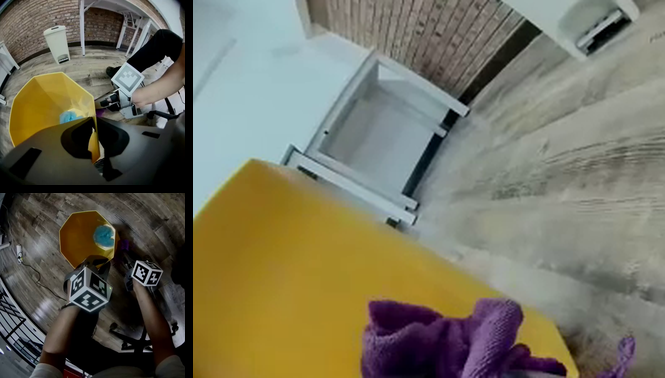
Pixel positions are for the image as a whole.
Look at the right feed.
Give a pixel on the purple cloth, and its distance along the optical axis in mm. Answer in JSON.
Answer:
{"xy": [448, 353], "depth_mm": 90}

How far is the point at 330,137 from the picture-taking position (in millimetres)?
1693

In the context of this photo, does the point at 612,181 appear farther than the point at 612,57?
No

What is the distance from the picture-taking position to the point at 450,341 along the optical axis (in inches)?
3.67

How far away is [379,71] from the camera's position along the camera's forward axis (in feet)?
6.595

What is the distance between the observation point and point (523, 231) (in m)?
0.378

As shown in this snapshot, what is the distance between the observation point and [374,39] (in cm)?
185.3

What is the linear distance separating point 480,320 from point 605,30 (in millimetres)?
691

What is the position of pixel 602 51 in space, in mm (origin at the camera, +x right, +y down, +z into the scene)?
(350, -316, 454)

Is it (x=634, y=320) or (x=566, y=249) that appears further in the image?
(x=566, y=249)

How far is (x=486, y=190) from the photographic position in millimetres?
636

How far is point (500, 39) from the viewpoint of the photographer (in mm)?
1297

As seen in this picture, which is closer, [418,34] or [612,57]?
[612,57]

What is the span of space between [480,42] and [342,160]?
1.284 meters

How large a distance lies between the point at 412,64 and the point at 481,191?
5.275ft

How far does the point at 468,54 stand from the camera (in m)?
1.534

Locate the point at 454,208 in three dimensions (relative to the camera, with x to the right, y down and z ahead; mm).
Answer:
(82, 60, 812)

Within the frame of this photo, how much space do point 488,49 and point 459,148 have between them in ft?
2.106
